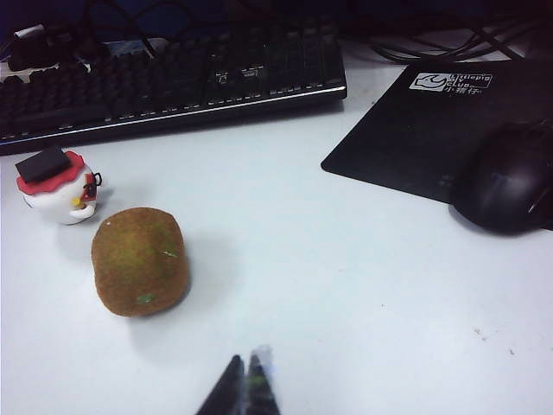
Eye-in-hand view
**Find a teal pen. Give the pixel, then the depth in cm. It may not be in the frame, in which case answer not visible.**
not visible

**Depth to the mouse, please. A rough figure will do. Reply in plain English. It may not be in the frame, in which case answer not visible.**
Its depth is about 25cm.

**I'd like the distance from the camera to the surface at (x=200, y=270). A rough figure will do. Reply in plain English.**
That's 27cm.

